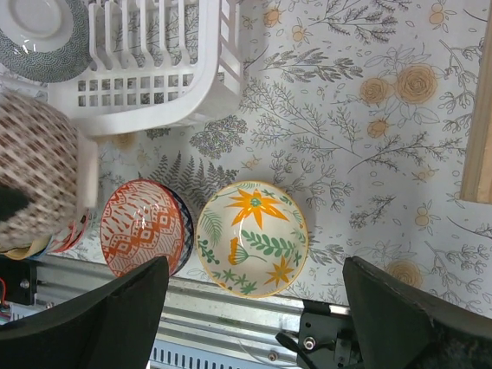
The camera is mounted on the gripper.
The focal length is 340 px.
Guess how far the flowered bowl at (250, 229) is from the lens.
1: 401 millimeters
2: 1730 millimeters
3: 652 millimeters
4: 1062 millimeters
1
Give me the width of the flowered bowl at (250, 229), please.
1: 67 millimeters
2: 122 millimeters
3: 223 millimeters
2
